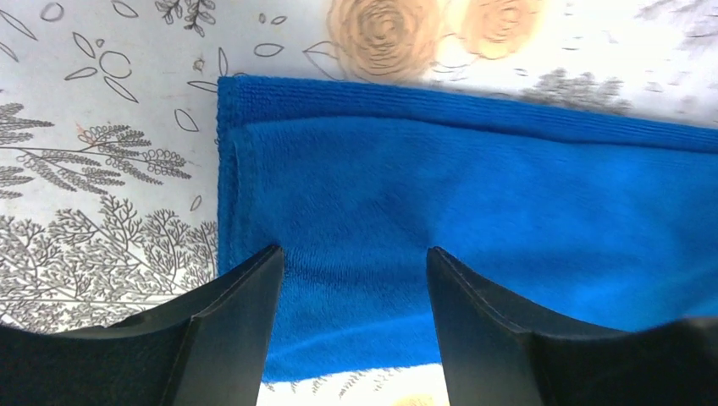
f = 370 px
What's the camera depth reading for the spot at column 345, row 161?
A: 25 cm
B: 13 cm
Answer: B: 13 cm
I need to know which is nearer the camera, the spot at column 588, row 313 or the spot at column 232, row 169.
A: the spot at column 232, row 169
B: the spot at column 588, row 313
Answer: A: the spot at column 232, row 169
Quick one: depth of the spot at column 61, row 86?
A: 36 cm
B: 67 cm
C: 20 cm
D: 11 cm
Answer: D: 11 cm
What distance is the spot at column 388, row 363 from the camera at?
A: 11 cm
B: 37 cm
C: 69 cm
D: 20 cm
Answer: D: 20 cm
The spot at column 209, row 115 vs the spot at column 335, row 237: is the first one nearer the camera?
A: No
B: Yes
Answer: B: Yes
distance from the spot at column 388, row 363 to the spot at column 61, row 86?
A: 9 cm
B: 18 cm
C: 5 cm
Answer: B: 18 cm
Tell me how far it is between the spot at column 345, row 161 and the spot at column 232, row 169.
A: 1 cm
B: 8 cm
C: 2 cm
D: 4 cm
Answer: D: 4 cm
